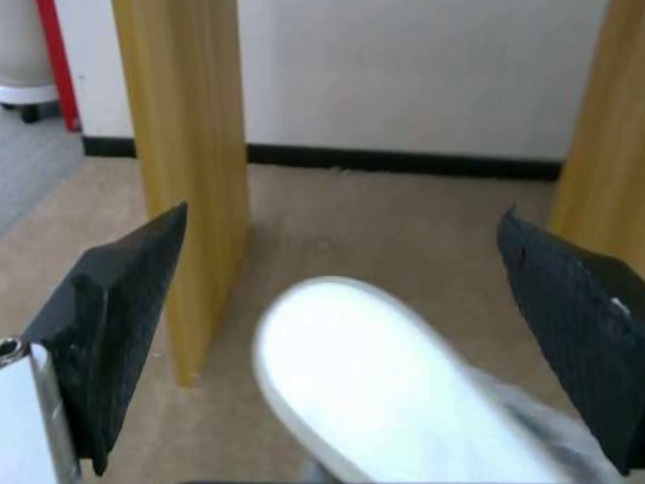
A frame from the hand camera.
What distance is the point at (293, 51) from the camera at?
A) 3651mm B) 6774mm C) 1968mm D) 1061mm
D

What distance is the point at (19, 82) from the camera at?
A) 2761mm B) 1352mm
B

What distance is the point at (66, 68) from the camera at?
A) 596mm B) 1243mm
B

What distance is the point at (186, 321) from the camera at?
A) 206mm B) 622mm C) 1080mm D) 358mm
B

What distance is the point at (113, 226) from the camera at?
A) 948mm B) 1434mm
A

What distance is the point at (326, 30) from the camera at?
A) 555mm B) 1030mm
B

